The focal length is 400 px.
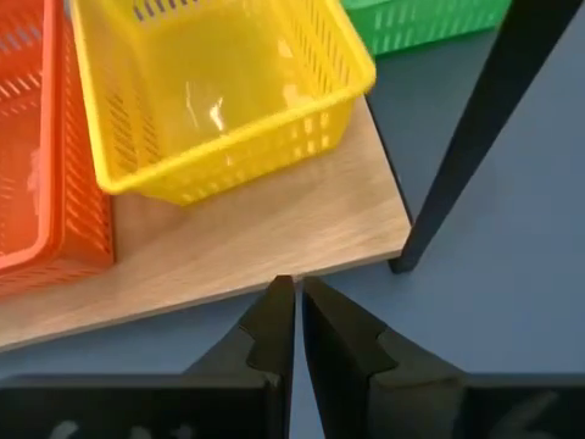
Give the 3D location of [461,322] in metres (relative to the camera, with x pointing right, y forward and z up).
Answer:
(0.085, 0.205, -0.052)

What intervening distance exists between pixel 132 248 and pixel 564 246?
0.222m

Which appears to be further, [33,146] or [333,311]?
[33,146]

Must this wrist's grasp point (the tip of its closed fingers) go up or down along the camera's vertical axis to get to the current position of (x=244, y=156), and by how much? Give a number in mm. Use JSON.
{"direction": "up", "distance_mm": 47}

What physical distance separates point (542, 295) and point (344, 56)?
0.153 metres

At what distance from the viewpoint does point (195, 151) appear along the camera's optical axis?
15.1 cm

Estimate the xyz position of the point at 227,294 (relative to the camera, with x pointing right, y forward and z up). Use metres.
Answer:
(-0.032, 0.188, -0.036)

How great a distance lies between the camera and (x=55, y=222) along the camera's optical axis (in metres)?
0.144

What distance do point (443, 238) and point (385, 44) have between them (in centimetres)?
12.5

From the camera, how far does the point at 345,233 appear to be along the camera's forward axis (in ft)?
0.607

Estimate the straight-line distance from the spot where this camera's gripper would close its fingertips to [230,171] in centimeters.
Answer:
8.6

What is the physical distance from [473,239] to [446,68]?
0.112 metres

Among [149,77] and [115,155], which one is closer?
[115,155]

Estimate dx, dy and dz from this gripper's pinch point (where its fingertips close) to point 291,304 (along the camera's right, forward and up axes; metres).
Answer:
(-0.002, -0.026, 0.002)

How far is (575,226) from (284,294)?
0.635ft

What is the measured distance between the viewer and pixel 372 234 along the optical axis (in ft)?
0.601

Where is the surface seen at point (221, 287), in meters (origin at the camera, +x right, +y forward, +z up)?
(-0.034, 0.185, -0.032)

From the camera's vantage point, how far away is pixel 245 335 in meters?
0.068

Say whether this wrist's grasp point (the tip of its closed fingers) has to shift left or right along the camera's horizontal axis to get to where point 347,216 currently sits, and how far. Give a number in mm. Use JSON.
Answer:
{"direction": "right", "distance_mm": 24}

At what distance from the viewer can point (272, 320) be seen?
2.96 inches

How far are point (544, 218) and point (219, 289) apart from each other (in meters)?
0.173

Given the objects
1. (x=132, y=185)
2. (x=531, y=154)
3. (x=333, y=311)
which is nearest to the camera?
(x=333, y=311)

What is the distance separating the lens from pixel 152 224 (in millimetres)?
200

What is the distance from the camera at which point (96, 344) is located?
226mm

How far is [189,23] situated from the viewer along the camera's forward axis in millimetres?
246

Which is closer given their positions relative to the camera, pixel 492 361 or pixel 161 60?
pixel 492 361

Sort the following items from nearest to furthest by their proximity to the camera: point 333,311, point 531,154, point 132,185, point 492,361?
1. point 333,311
2. point 132,185
3. point 492,361
4. point 531,154
